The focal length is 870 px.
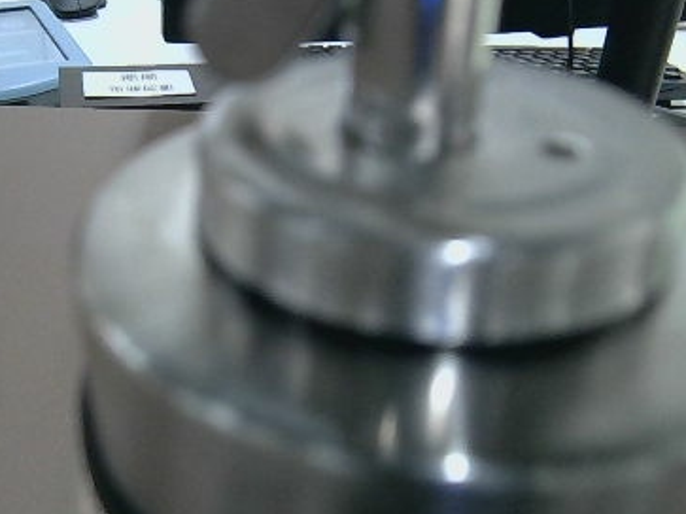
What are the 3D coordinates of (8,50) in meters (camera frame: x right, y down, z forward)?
(-0.302, -0.187, 0.781)

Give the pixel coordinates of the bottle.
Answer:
(443, 435)

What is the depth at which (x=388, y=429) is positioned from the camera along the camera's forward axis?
0.799 ft

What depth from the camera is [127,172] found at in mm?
427

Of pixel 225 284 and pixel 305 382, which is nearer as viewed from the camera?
pixel 305 382

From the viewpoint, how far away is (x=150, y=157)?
1.433 feet

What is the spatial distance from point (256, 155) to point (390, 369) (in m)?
0.096

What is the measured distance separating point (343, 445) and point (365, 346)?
47 millimetres

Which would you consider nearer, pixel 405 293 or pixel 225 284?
pixel 405 293

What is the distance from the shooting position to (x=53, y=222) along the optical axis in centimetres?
39.8

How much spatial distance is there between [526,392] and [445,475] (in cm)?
5.4

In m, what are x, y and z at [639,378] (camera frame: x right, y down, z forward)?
(0.102, 0.043, 0.310)

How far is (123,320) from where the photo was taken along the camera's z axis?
29.5 centimetres

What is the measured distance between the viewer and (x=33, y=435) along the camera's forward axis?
28.2 centimetres

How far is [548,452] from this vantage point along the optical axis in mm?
260

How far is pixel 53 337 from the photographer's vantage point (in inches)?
12.87

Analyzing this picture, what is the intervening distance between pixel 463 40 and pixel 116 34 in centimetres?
71.9

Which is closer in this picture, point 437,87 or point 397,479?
point 397,479
